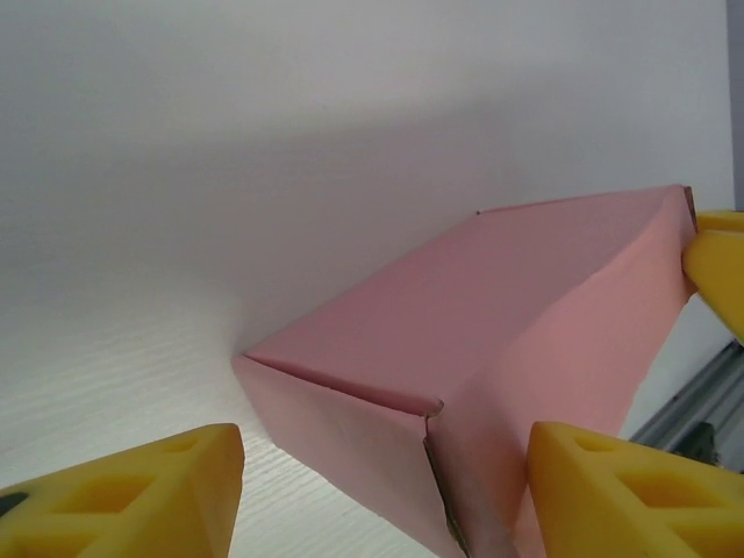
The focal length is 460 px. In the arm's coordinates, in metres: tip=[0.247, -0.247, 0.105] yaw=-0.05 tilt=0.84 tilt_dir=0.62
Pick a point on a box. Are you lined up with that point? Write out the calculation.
Box: at (501, 337)
Spot straight below the gripper: (378, 448)
Gap right in the image ≈ 0.030 m
Gap up in the image ≈ 0.022 m
Image right, in the arm's axes = (cos(yaw), sin(yaw)) = (cos(-0.05), sin(-0.05)) = (0.999, -0.050)
Image up, in the arm's axes = (-sin(yaw), cos(yaw)) = (0.050, 0.999)
Move = gap right * image right + gap up * image up = 0.030 * (0.999, -0.050) + 0.022 * (0.050, 0.999) = (0.031, 0.020) m
New position = tip + move = (0.247, -0.247) + (0.031, 0.020) = (0.278, -0.227) m
Distance to move = sqrt(0.031^2 + 0.020^2) = 0.037 m
Lined up (within 0.02 m)? 0.037 >= 0.02, so no
